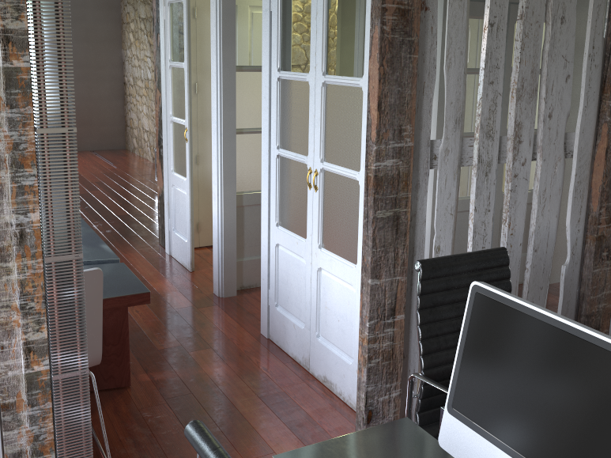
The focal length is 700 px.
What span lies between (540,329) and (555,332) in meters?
0.04

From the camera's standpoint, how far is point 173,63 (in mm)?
5412

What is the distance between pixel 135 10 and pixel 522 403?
34.0ft

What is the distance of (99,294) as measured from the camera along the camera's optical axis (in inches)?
107

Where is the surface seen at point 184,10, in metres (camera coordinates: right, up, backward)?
(-0.88, 1.59, -5.07)

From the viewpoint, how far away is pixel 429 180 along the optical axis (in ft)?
15.3

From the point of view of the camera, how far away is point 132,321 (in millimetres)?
4559

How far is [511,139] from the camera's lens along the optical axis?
9.74ft

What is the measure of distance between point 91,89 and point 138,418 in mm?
9082

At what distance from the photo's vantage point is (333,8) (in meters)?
3.29

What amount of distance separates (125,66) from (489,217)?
962cm

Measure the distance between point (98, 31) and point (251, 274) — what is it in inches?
302

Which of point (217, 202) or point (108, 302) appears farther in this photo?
point (217, 202)

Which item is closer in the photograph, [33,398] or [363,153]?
[33,398]

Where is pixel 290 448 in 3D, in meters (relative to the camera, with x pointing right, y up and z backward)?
(-0.07, -0.97, -3.17)

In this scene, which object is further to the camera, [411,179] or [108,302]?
[108,302]

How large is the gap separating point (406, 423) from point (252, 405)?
1.70 m

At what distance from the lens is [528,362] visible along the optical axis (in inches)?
58.7

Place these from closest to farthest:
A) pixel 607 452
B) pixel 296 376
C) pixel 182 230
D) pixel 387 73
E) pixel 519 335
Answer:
1. pixel 607 452
2. pixel 519 335
3. pixel 387 73
4. pixel 296 376
5. pixel 182 230

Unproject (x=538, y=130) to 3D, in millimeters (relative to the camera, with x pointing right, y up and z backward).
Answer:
(1026, 431, -3043)

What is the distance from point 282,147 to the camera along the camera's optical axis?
12.9ft

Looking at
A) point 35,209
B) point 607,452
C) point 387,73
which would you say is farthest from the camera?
point 387,73

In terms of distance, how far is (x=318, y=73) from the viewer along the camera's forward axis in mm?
3451
